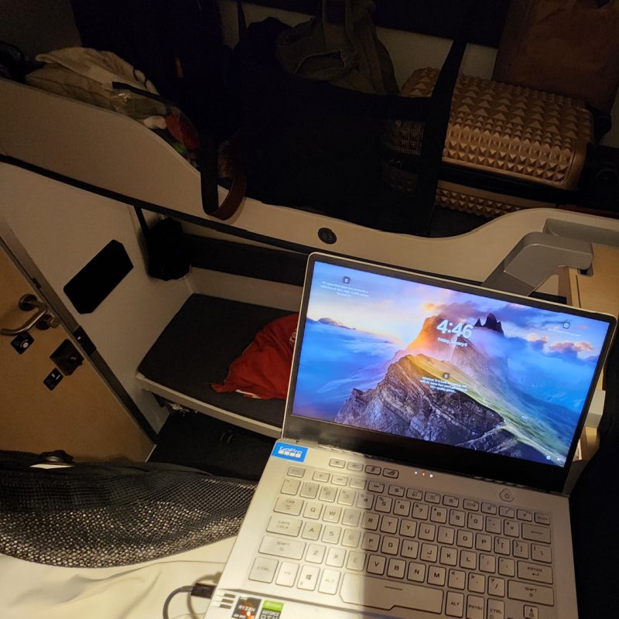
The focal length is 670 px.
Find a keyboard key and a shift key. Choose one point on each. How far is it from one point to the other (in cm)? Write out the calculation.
Keyboard key: at (389, 595), depth ~ 66.2 cm
Shift key: at (282, 547), depth ~ 68.2 cm
Offset in the image plane ~ 11.4 cm
Depth offset = 68.2 - 66.2 = 2.0 cm
Straight-line distance = sqrt(offset in the image plane**2 + depth offset**2) = sqrt(11.4**2 + 2.0**2) = 11.6 cm
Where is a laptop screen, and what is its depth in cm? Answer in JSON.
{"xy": [444, 362], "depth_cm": 70.4}
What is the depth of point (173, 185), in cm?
96.2
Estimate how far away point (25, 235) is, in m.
1.00
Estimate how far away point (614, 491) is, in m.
0.64
